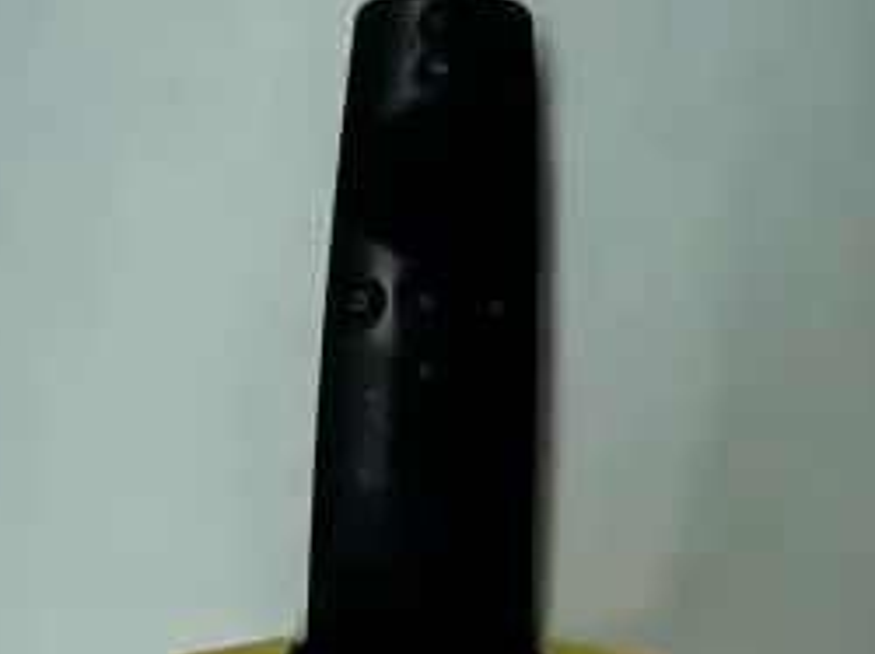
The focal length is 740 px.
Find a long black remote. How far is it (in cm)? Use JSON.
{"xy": [418, 652], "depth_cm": 10.5}
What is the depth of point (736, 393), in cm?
13.6
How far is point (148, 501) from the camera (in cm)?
13.5
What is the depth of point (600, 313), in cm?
14.2
